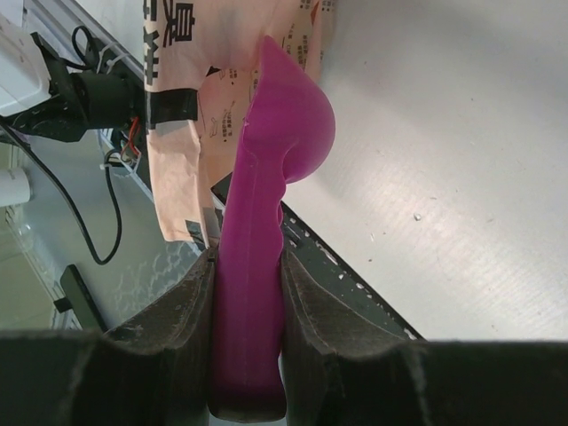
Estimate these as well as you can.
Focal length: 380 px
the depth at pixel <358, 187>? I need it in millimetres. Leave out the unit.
305
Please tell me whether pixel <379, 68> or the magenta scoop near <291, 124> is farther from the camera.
pixel <379, 68>
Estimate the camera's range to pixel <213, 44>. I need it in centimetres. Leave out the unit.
22.3
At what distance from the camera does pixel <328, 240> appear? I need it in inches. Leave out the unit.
13.1
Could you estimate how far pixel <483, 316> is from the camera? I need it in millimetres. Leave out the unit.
271
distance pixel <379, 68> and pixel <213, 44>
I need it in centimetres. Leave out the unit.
12.1
